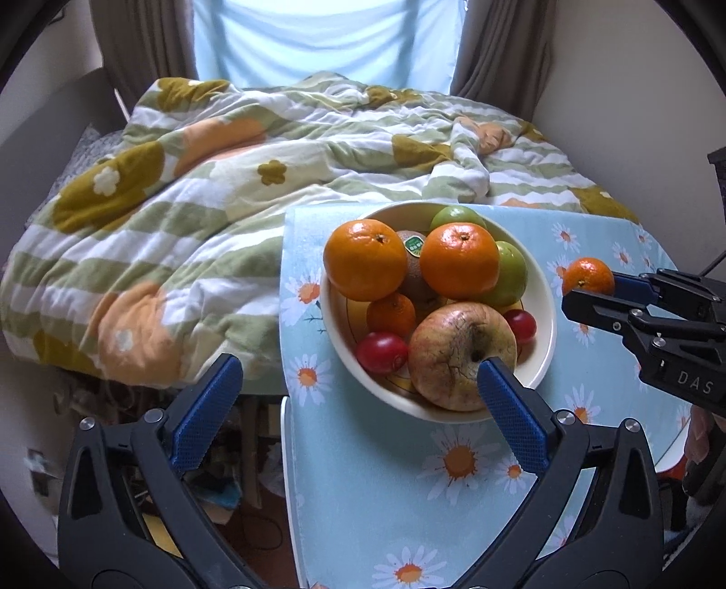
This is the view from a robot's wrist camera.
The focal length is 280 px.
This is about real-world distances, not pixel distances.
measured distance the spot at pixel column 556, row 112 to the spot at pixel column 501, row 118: 14.1 inches
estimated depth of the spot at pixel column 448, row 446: 6.7 inches
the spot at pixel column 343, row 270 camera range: 6.9 inches
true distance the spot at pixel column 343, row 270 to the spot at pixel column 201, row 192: 19.4 inches
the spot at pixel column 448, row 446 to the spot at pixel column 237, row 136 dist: 30.1 inches
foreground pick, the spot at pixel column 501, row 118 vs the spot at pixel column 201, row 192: the spot at pixel column 201, row 192
